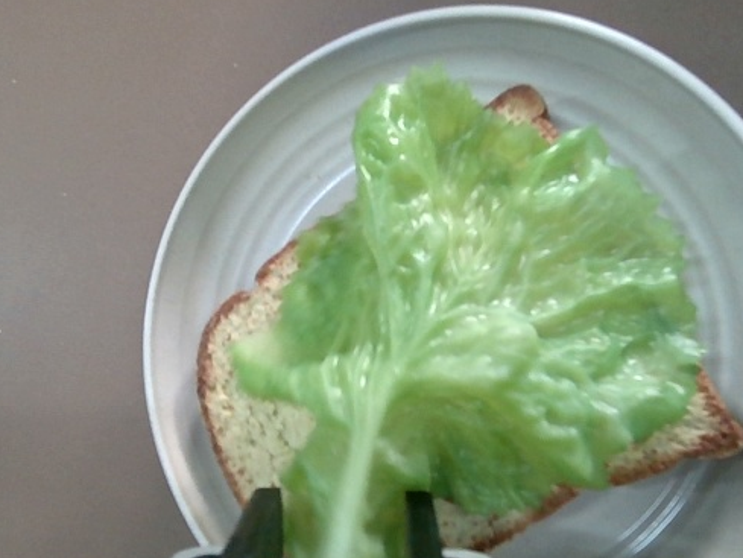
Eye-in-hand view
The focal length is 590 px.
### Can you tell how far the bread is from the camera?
189 millimeters

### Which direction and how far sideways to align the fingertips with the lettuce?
right 35 millimeters

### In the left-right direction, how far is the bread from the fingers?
left 30 millimeters

